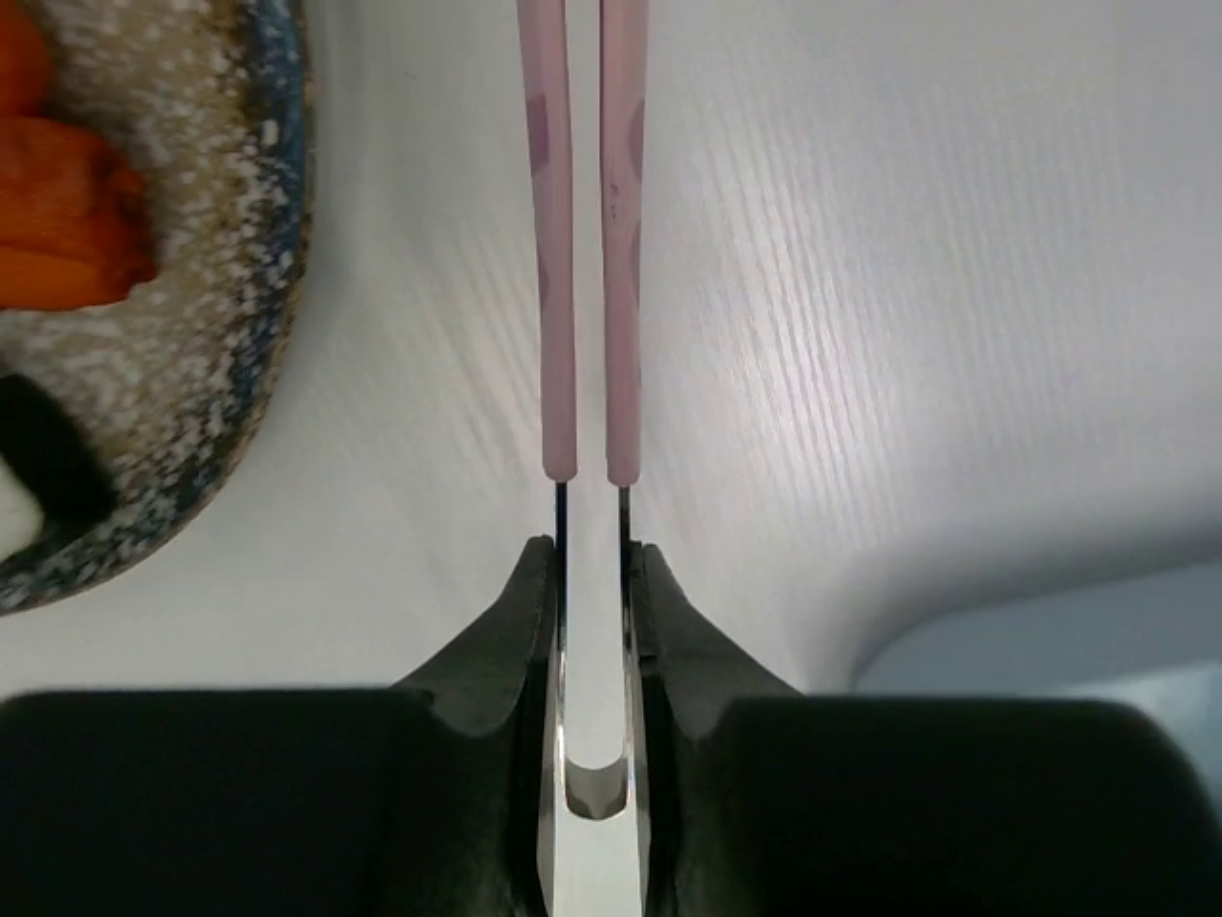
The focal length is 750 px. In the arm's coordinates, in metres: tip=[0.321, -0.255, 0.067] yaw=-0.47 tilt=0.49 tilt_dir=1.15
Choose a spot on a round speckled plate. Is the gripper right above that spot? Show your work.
Round speckled plate: at (197, 85)
Where the gripper would land: (611, 465)
Gap right in the picture ≈ -0.090 m
Gap up in the picture ≈ 0.089 m
Picture right, in the arm's axes = (cos(yaw), sin(yaw)) = (cos(-0.47), sin(-0.47)) = (0.892, -0.453)
Picture up, in the arm's axes = (-sin(yaw), cos(yaw)) = (0.453, 0.892)
Move = gap right * picture right + gap up * picture up = -0.090 * (0.892, -0.453) + 0.089 * (0.453, 0.892) = (-0.040, 0.120) m
New position = tip + move = (0.321, -0.255) + (-0.040, 0.120) = (0.281, -0.135) m
Length of the move = sqrt((-0.040)^2 + 0.120^2) = 0.126 m
Lined up (within 0.02 m)? 0.126 >= 0.02, so no
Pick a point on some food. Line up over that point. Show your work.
Food: at (31, 58)
Where the gripper would land: (611, 465)
Gap right in the picture ≈ -0.115 m
Gap up in the picture ≈ 0.092 m
Picture right, in the arm's axes = (cos(yaw), sin(yaw)) = (cos(-0.47), sin(-0.47)) = (0.892, -0.453)
Picture up, in the arm's axes = (-sin(yaw), cos(yaw)) = (0.453, 0.892)
Move = gap right * picture right + gap up * picture up = -0.115 * (0.892, -0.453) + 0.092 * (0.453, 0.892) = (-0.061, 0.134) m
New position = tip + move = (0.321, -0.255) + (-0.061, 0.134) = (0.260, -0.121) m
Length of the move = sqrt((-0.061)^2 + 0.134^2) = 0.147 m
Lined up before moving (within 0.02 m)? 0.147 >= 0.02, so no
